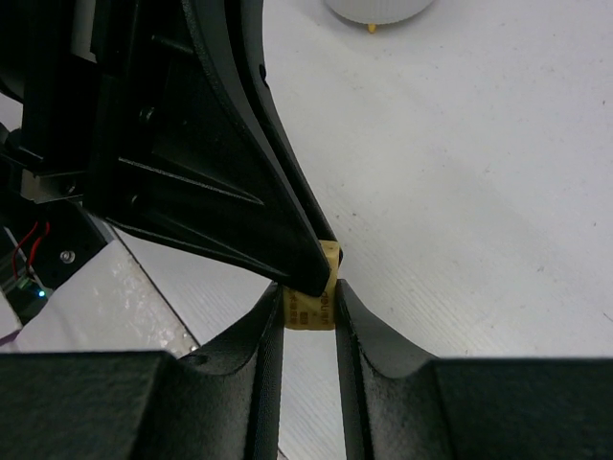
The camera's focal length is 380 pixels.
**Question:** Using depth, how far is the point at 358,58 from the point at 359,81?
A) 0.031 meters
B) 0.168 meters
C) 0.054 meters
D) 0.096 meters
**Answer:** A)

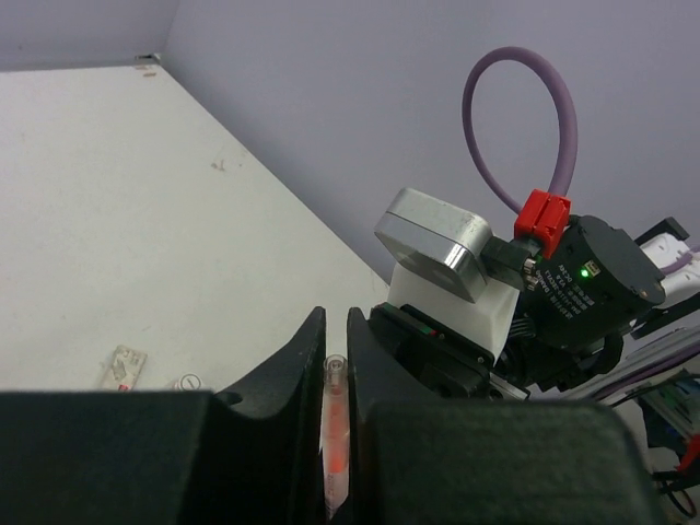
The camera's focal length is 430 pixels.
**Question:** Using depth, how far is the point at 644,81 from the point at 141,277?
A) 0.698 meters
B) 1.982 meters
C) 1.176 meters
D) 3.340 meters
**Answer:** A)

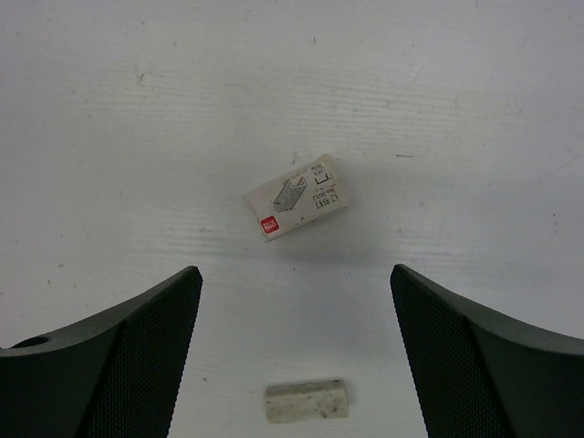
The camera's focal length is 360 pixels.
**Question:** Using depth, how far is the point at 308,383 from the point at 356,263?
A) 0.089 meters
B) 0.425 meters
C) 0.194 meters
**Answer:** A)

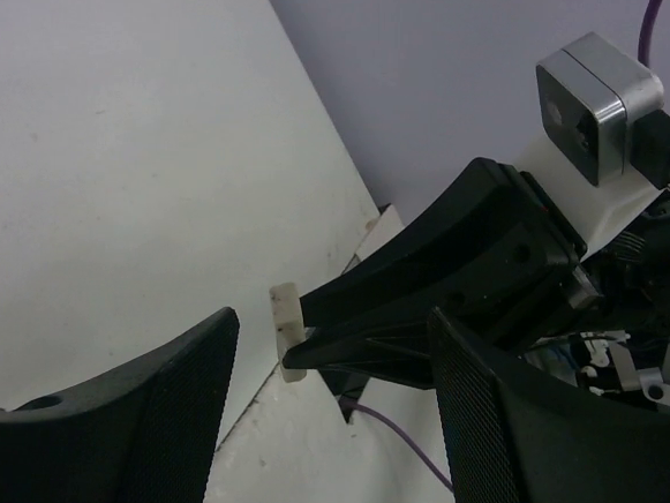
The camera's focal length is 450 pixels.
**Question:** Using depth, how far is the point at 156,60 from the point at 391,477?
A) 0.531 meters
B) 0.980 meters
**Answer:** A)

